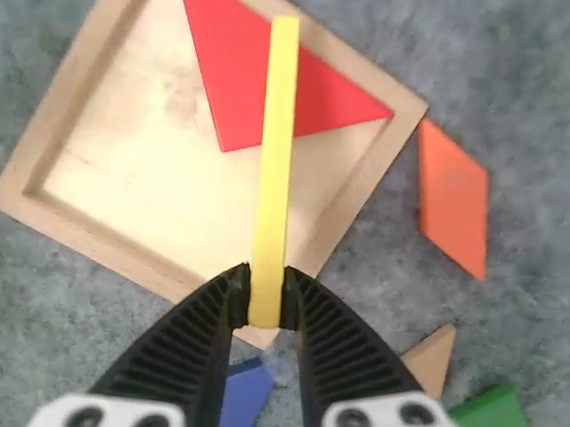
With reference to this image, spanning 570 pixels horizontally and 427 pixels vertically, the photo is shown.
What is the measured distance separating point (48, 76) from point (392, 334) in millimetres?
179

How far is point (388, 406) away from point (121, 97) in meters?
0.140

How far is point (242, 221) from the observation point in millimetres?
167

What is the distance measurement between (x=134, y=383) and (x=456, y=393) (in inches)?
6.58

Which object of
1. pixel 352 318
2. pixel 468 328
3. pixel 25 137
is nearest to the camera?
pixel 352 318

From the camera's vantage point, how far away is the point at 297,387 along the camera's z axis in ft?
0.609

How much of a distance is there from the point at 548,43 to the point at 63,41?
19.1cm

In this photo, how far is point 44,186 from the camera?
16.0cm

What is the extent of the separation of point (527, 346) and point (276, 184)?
0.153 m

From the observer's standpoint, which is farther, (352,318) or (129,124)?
(129,124)

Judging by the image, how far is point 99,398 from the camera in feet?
0.242

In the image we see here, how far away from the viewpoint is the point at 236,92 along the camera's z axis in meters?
0.151

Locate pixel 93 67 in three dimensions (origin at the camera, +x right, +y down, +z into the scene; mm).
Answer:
(-70, -53, 152)

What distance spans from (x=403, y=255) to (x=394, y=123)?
58 mm

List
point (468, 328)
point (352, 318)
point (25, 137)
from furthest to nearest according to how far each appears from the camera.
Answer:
point (468, 328)
point (25, 137)
point (352, 318)

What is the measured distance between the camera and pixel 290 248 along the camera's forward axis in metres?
0.168

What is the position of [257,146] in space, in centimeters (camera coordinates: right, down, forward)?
(-0.9, -2.5, 16.2)

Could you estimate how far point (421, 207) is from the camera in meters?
0.171

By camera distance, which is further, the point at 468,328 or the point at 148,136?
the point at 468,328

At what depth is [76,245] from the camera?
0.159 meters

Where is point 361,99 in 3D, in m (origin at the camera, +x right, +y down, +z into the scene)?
(0.032, -0.043, 0.160)

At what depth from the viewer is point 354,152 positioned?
16.2 cm

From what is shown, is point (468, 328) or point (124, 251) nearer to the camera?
point (124, 251)
